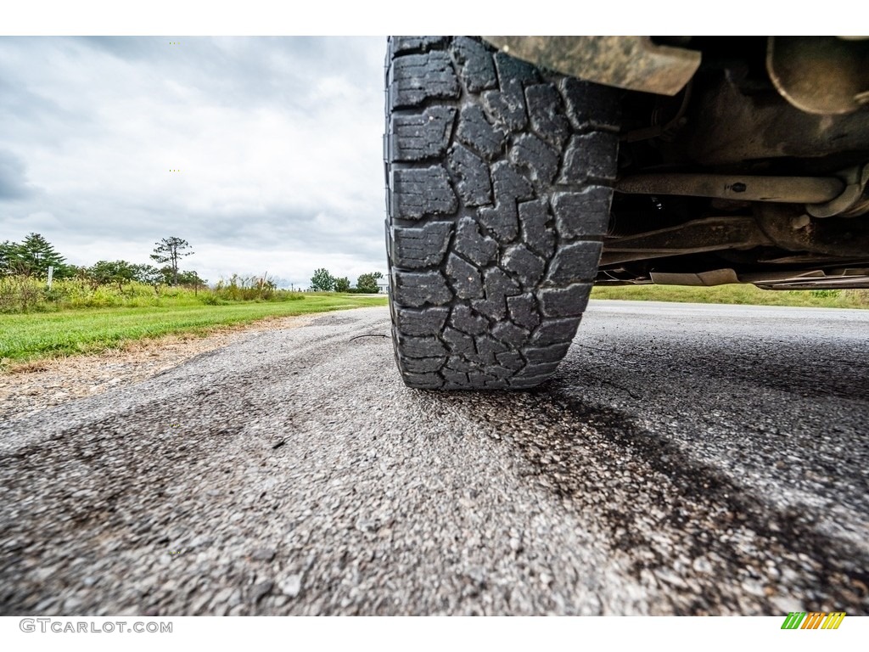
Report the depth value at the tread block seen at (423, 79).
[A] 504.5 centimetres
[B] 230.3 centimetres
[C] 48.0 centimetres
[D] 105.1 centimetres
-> [C]
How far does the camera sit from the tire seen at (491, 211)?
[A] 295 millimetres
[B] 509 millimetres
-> [B]
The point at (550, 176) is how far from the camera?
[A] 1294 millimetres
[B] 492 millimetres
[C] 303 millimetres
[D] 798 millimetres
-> [B]
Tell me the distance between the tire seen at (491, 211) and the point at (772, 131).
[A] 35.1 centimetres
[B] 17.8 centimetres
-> [A]
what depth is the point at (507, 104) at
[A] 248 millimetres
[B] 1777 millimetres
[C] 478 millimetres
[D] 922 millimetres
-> [C]
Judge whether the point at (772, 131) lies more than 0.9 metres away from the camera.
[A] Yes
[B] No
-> [B]
